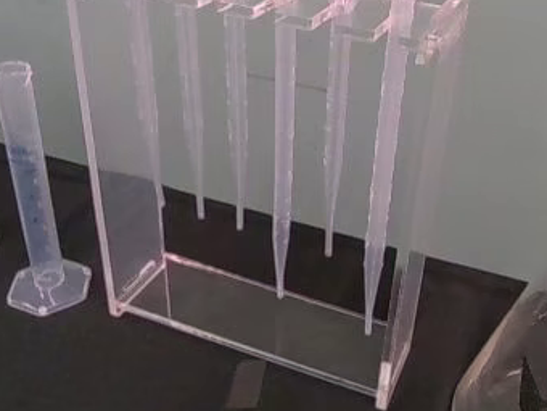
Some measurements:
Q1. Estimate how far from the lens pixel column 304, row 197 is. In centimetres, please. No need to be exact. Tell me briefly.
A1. The camera is 68 cm from pixel column 304, row 197.

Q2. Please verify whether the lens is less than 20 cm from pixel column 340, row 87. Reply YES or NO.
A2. NO

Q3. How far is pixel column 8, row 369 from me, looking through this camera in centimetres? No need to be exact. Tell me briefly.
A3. Its depth is about 33 cm.

